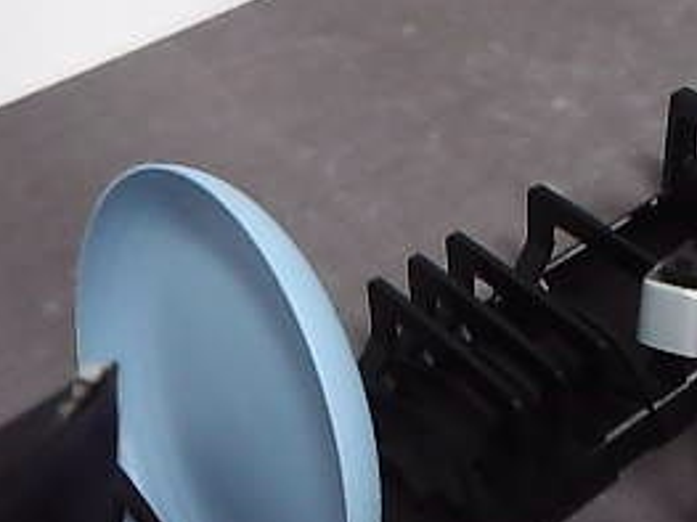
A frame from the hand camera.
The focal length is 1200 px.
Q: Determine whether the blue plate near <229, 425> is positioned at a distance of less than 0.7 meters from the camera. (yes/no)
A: Yes
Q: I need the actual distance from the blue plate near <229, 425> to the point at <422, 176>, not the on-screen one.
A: 0.272 meters
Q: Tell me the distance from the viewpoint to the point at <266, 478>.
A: 0.476 meters
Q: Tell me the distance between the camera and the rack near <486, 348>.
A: 0.520 meters
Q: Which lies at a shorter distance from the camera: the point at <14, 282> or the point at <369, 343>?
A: The point at <369, 343>
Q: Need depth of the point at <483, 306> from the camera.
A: 0.520 meters
